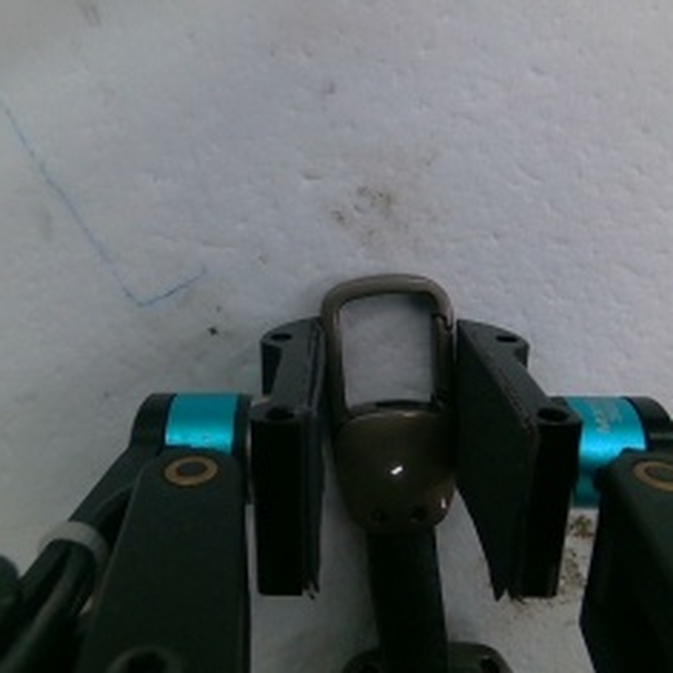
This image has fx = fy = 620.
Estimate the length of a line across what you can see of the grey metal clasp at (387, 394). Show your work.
Physical size ≈ 4.0 cm
Edge pixels: (387, 275), (387, 531)
Size in the image = 531 - 275 = 256 px
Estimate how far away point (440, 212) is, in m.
0.102
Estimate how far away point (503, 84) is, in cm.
9.8
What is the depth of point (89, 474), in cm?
11.0
